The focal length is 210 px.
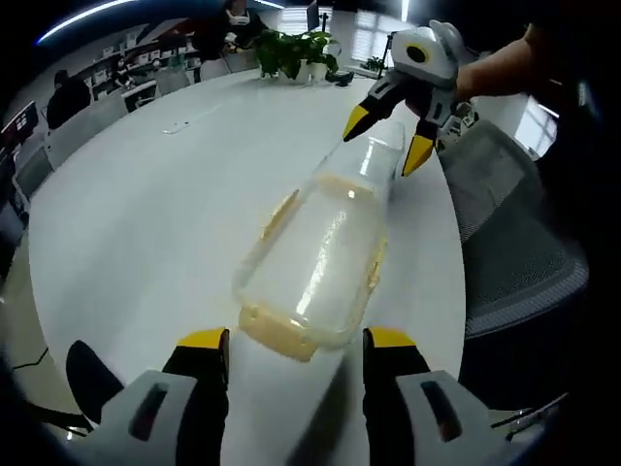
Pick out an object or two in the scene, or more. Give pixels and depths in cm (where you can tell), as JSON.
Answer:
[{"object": "white desk", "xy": [146, 204], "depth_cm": 21.4}, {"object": "clear plastic container", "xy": [315, 262]}]

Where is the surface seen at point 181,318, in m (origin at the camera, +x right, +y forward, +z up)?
(-0.104, 0.138, -0.071)

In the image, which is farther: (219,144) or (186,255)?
(219,144)

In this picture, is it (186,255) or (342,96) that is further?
(342,96)

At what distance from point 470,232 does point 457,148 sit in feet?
0.825

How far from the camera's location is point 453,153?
375 mm

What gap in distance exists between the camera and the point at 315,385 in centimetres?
12.0

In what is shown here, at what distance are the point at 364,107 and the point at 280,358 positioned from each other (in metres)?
0.273

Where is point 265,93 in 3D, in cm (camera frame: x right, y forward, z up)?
(-14.0, 57.4, 48.0)

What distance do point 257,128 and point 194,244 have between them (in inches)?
11.11

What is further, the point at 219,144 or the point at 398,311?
the point at 219,144

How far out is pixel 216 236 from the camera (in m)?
0.195

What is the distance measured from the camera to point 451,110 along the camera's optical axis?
0.518 ft

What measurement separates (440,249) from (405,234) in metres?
0.052

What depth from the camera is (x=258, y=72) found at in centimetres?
101.6

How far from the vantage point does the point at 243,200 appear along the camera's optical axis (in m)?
0.229

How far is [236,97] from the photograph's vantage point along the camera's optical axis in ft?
1.763

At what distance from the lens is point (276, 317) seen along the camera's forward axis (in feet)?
0.450
